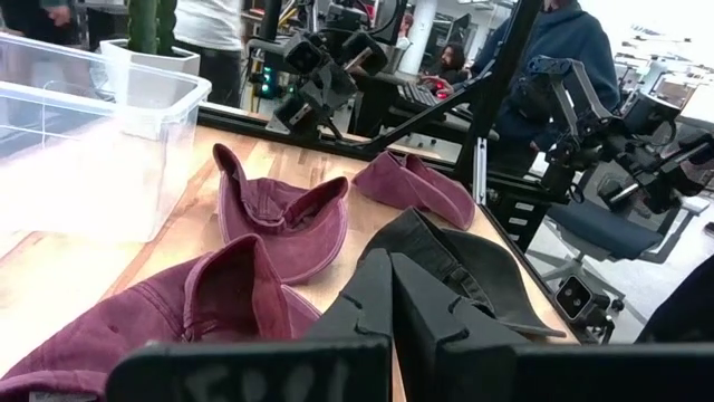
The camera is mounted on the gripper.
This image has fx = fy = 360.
Horizontal direction the maroon hat at (296, 217) must be moved in the image to align with the gripper: right.
the depth move for the maroon hat at (296, 217) to reach the maroon cap at (214, 300), relative to the camera, is closer
Gripper direction (vertical, image) to get away from the maroon cap at (214, 300): up.
